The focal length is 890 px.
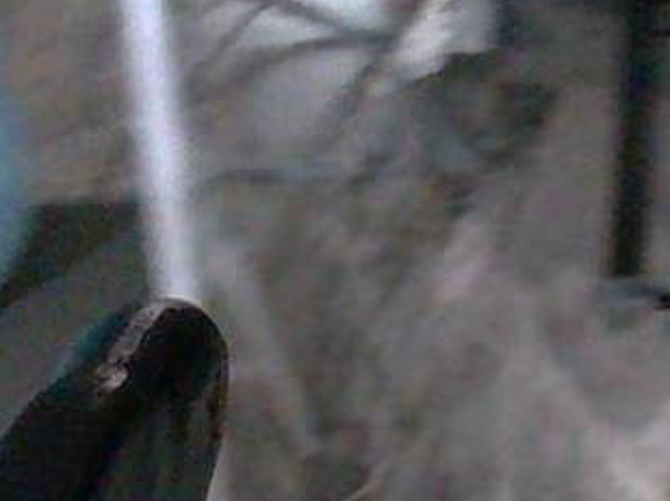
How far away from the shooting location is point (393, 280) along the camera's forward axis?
108.9 cm

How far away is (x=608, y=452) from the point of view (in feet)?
2.82

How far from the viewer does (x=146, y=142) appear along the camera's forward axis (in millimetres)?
508

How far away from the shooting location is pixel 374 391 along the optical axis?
0.96 m

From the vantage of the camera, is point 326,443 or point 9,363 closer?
point 9,363

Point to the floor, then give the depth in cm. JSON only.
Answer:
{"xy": [467, 397], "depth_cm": 93.6}

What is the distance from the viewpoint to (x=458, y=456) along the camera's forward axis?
2.901 ft

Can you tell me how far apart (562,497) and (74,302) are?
20.31 inches

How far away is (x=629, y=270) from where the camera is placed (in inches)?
36.69

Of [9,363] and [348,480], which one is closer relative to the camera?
[9,363]

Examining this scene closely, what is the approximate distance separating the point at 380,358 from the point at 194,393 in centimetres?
91.5

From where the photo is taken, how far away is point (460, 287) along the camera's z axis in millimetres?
1063

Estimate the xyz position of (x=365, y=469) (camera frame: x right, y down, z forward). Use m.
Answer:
(0.032, 0.222, 0.891)

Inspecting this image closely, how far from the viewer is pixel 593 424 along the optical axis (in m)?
0.89

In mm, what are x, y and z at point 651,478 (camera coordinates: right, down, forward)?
(312, 224, 829)

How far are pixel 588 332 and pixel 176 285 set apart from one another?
0.60m

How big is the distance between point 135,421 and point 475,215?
1104 mm
